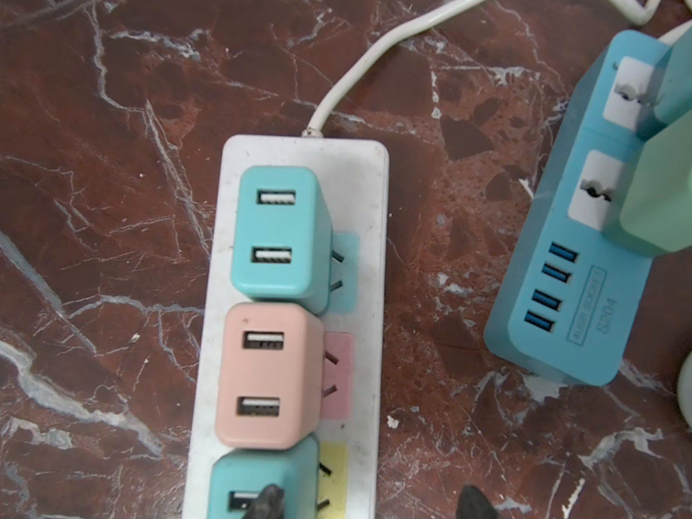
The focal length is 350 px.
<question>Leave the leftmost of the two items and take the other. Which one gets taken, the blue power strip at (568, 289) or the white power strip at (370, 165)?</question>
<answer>The blue power strip</answer>
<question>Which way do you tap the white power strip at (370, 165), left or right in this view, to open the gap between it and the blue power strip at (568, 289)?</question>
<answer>Left</answer>
